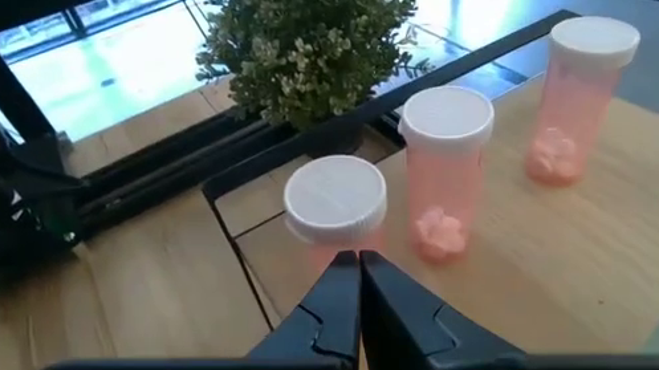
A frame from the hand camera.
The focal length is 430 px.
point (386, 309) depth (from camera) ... 8 cm.
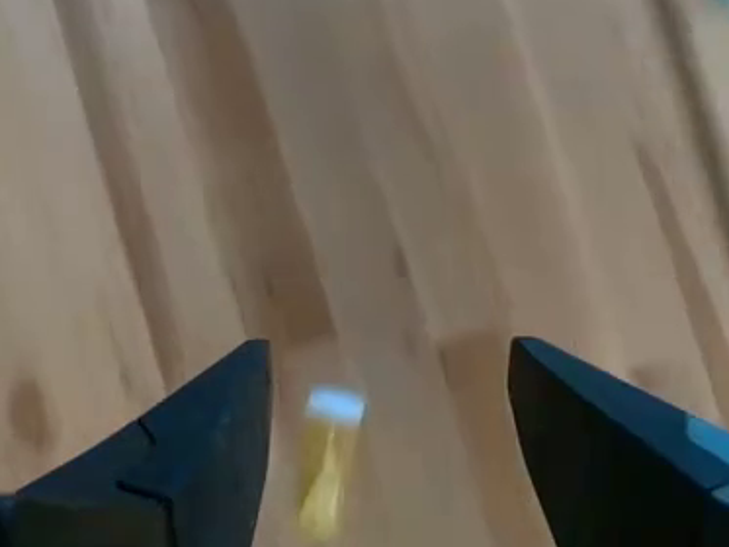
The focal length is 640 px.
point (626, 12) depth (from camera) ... 34 cm.
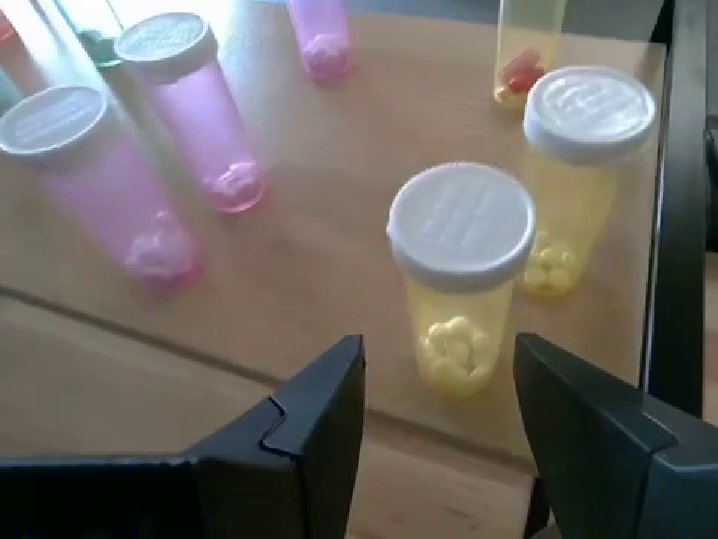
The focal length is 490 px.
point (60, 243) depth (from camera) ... 19 cm.
